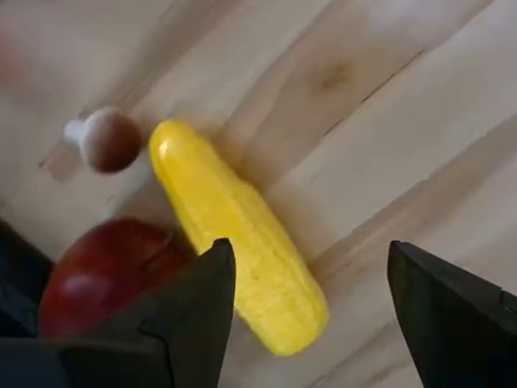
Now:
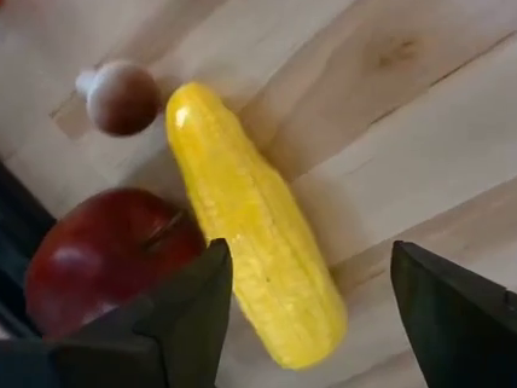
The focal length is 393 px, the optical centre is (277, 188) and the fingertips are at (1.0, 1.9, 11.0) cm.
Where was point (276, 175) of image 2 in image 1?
[250, 188]
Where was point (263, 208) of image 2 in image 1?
[244, 216]
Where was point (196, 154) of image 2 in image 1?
[180, 179]
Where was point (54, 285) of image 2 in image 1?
[69, 310]
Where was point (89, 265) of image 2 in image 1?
[98, 288]
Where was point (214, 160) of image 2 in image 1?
[196, 182]
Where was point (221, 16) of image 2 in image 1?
[187, 62]
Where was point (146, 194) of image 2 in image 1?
[137, 221]
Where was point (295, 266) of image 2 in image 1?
[277, 263]
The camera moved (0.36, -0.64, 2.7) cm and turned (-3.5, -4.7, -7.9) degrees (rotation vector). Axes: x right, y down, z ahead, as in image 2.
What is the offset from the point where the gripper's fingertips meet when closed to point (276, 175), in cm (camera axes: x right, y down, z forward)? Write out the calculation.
Same point in image 1: (250, 188)
Lens distortion: small
With the camera's turn undone = (250, 188) rotated by (3.5, 4.7, 7.9) degrees = (284, 163)
Parallax in y = 163 - 175 = -12 px
Pixels from centre = 163 - 188 = -25 px
Depth = (focal length * move down - pixels from centre * move ahead) / parallax = (393 * (-0.64) - (-25) * 2.7) / (-12) = (-251.52 - (-67.5)) / (-12) = -184.02 / (-12) = 15.3 cm
Right of the camera = (x - centre x) * depth / focal length = (276 - 277) * 15.3 / 393 = 0.0 cm
Down from the camera = (y - centre y) * depth / focal length = (175 - 188) * 15.3 / 393 = -0.5 cm
Offset = (right, down, depth) - fingertips = (0.0, -0.5, 15.3) - (1.0, 1.9, 11.0) = (-1.0, -2.4, 4.3) cm
Would closing now pinch that exact spot? no
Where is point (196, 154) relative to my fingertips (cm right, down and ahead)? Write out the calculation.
Same point in image 1: (180, 179)
Lens distortion: small
With the camera's turn undone = (180, 179) rotated by (3.5, 4.7, 7.9) degrees = (217, 144)
Parallax in x = 217 - 196 = 21 px
Pixels from centre = 217 - 277 = -60 px
Depth = (focal length * move right - pixels from centre * move ahead) / parallax = (393 * 0.36 - (-60) * 2.7) / 21 = (141.48 - (-162)) / 21 = 303.48 / 21 = 14.5 cm
Right of the camera = (x - centre x) * depth / focal length = (196 - 277) * 14.5 / 393 = -3.0 cm
Down from the camera = (y - centre y) * depth / focal length = (154 - 188) * 14.5 / 393 = -1.3 cm
Offset = (right, down, depth) - fingertips = (-3.0, -1.3, 14.5) - (1.0, 1.9, 11.0) = (-4.0, -3.2, 3.5) cm
Would closing now pinch that exact spot? no
